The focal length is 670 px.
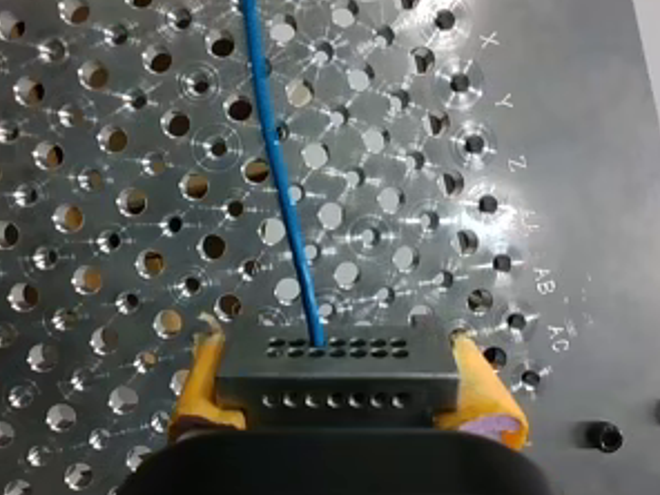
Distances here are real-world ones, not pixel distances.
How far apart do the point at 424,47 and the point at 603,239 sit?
0.282 feet

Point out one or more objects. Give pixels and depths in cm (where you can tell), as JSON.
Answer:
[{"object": "black connector", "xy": [337, 371]}, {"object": "blue cable", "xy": [282, 195]}, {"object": "desk", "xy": [18, 208], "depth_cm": 20.8}]

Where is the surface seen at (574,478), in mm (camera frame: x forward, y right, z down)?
(226, 83, 78)

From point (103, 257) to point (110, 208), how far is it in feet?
0.051

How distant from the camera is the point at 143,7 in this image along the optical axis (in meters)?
0.209

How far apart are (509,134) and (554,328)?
0.066 metres

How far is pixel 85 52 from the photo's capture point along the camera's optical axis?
208 mm

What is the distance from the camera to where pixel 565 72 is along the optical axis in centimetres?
22.0

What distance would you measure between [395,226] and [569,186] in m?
0.059

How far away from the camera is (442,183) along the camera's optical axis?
0.721 ft

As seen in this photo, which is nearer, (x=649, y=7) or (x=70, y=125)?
(x=70, y=125)

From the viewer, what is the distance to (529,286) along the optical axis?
0.222 metres

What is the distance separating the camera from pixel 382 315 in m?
0.218

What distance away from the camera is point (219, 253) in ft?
0.711

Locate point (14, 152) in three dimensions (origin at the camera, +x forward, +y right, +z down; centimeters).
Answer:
(20.7, -9.7, -2.9)

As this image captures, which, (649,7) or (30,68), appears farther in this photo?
(649,7)

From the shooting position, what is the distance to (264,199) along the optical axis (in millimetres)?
214
